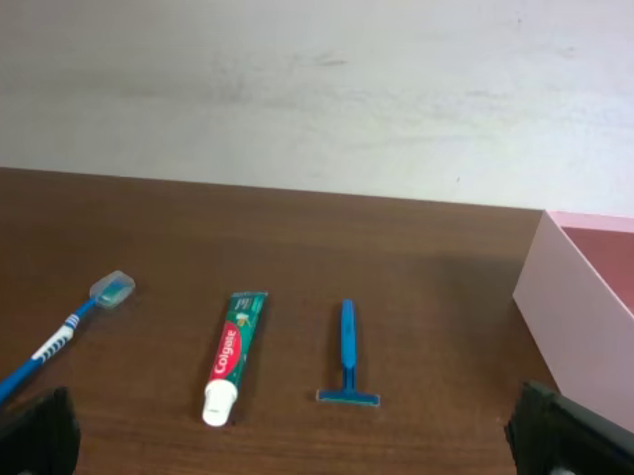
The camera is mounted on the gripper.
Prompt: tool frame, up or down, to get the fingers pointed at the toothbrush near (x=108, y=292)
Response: down

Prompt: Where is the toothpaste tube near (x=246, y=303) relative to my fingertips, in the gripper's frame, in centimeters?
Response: left 4.4 cm, down 13.5 cm, forward 24.9 cm

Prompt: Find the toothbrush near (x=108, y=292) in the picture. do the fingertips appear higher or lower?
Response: lower

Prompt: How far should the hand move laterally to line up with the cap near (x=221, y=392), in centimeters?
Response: left 4.9 cm

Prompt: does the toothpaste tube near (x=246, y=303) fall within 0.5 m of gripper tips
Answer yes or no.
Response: yes

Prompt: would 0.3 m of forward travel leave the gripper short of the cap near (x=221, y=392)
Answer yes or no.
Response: no

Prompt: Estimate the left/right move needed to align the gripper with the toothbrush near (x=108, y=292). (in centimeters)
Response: left 16.3 cm

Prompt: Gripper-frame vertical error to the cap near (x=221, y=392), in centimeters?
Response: down 13.6 cm

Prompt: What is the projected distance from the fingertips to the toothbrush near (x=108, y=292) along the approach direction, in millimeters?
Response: 259 mm

